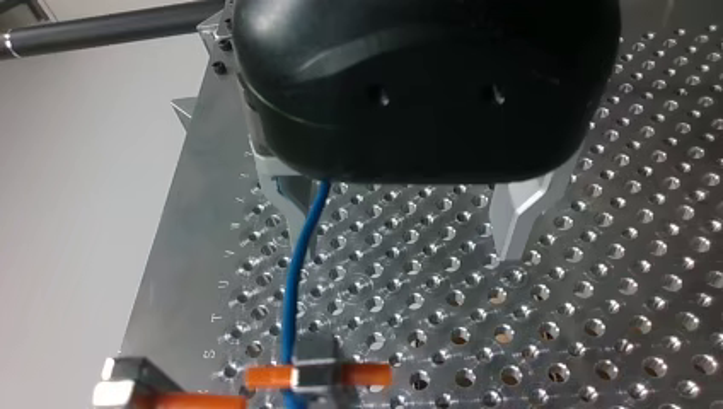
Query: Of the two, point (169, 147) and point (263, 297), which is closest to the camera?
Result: Point (263, 297).
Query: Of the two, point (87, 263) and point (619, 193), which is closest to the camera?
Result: Point (619, 193).
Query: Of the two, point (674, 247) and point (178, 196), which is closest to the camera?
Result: Point (674, 247).
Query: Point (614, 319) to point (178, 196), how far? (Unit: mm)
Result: 258 millimetres.
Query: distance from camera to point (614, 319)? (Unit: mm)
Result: 239 millimetres.
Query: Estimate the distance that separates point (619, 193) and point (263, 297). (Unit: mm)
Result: 199 millimetres.
